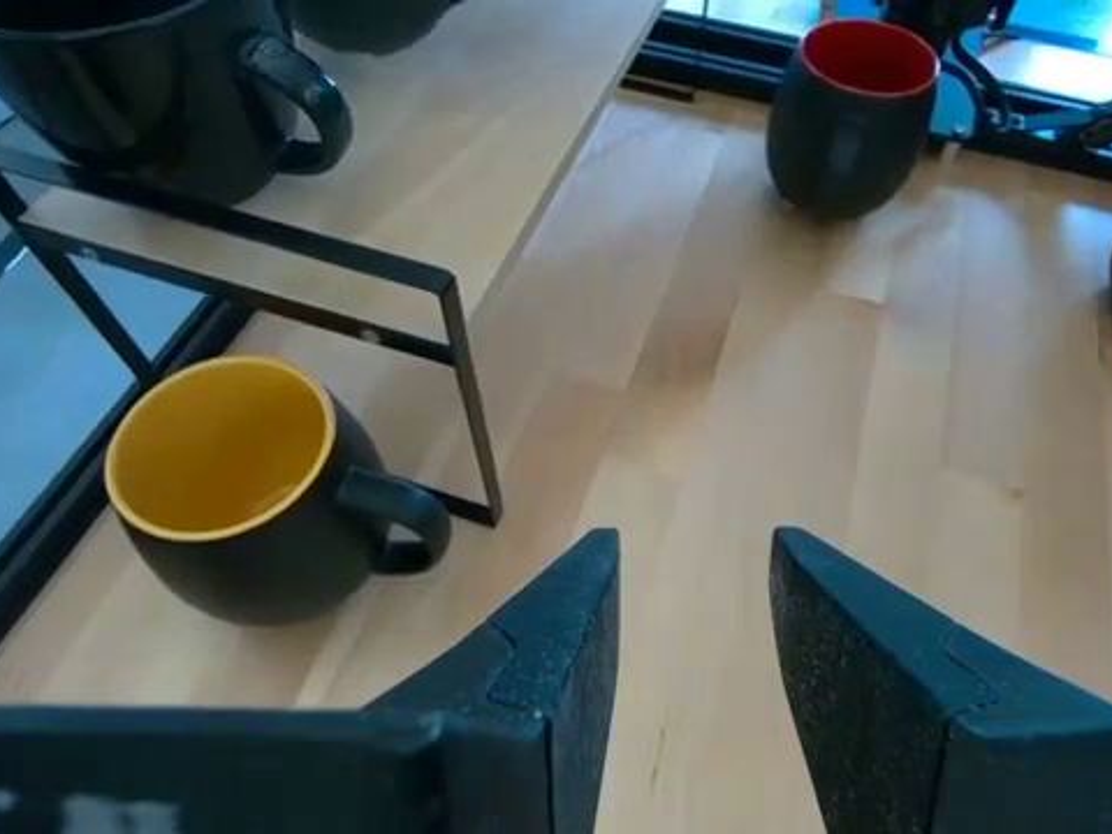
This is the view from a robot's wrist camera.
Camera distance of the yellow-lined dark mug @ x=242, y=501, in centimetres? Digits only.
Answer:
34.9
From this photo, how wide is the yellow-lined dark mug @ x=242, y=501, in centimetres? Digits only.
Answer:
11.8
